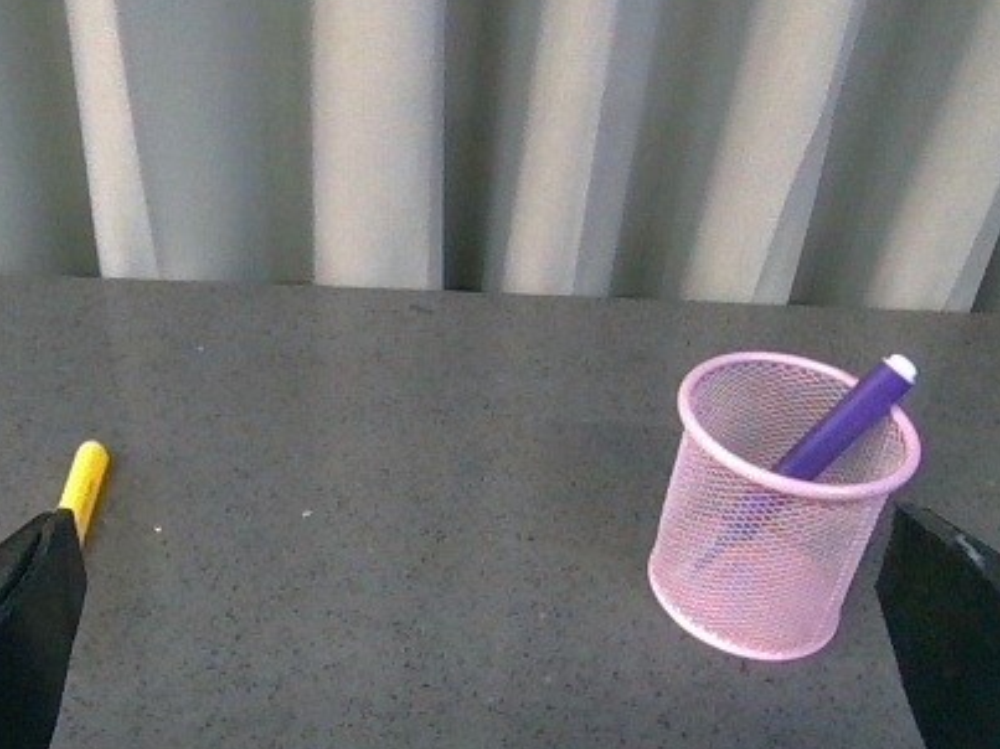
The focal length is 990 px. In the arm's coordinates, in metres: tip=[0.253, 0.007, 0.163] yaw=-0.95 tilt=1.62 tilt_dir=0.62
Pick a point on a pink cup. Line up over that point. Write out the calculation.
Pink cup: pixel (758, 549)
Where the gripper would land: below the picture
Gap right in the picture ≈ 0.142 m
Gap up in the picture ≈ 0.218 m
Picture right, in the arm's axes = (cos(yaw), sin(yaw)) = (cos(-0.95), sin(-0.95)) = (0.582, -0.813)
Picture up, in the arm's axes = (-sin(yaw), cos(yaw)) = (0.813, 0.582)
Move = gap right × picture right + gap up × picture up = 0.142 × (0.582, -0.813) + 0.218 × (0.813, 0.582) = (0.260, 0.011) m
Target = tip + move = (0.253, 0.007) + (0.260, 0.011) = (0.513, 0.018) m
Length of the move = √(0.260² + 0.011²) = 0.260 m
Lined up to begin with (within 0.02 m)? 0.260 ≥ 0.02, so no
